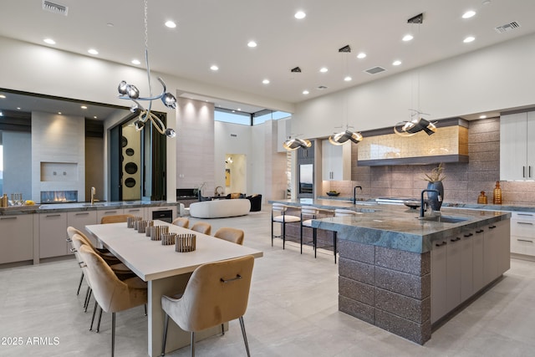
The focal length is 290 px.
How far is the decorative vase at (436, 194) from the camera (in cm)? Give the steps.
Endpoints: (435, 181), (435, 211)
Actual size ≈ 36.7 cm
Size in the image = 211 - 181 = 30 px
Depth = focal length × actual size / size in the image = 290 × 36.7 / 30 = 354.8 cm
